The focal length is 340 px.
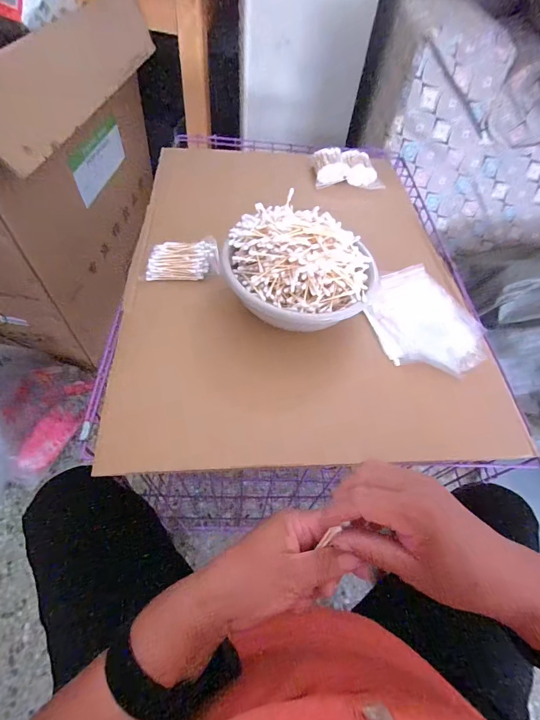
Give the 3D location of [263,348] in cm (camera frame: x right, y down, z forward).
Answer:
(-1.1, -1.9, 56.2)

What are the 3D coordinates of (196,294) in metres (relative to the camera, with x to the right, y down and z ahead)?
(-0.109, -0.097, 0.506)

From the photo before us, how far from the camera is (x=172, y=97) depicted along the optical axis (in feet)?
3.542

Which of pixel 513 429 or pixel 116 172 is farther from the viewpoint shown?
pixel 116 172

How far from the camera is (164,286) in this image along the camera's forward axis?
481 mm

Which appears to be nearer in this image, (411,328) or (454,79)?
(411,328)

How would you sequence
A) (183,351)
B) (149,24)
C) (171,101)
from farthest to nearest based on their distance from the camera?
(171,101), (149,24), (183,351)

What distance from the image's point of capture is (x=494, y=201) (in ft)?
2.875

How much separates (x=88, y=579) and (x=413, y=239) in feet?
2.330

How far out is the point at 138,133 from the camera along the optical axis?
1.102 m

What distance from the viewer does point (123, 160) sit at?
1031 millimetres

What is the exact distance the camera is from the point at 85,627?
0.395 m

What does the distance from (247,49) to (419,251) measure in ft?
2.532

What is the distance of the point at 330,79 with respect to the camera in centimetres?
93.2

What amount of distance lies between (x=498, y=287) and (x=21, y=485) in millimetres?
1258

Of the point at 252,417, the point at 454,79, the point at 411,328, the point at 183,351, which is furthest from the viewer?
the point at 454,79

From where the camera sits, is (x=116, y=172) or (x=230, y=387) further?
(x=116, y=172)

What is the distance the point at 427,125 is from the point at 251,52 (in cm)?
52.2

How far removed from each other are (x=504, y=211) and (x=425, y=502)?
0.970 m

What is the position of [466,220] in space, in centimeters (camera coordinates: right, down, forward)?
(52.9, -37.6, 92.0)

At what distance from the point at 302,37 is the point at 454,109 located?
0.452 metres

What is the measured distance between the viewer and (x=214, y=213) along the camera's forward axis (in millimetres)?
601

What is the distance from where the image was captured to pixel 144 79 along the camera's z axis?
1035mm
